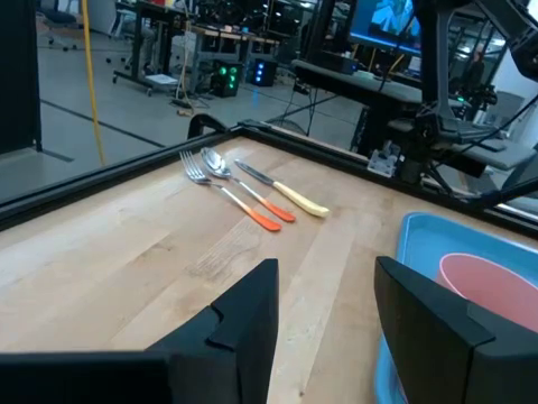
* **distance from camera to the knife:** 21.4 inches
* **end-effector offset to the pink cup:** 5.1 inches right, 3.6 inches down, 5.8 inches forward
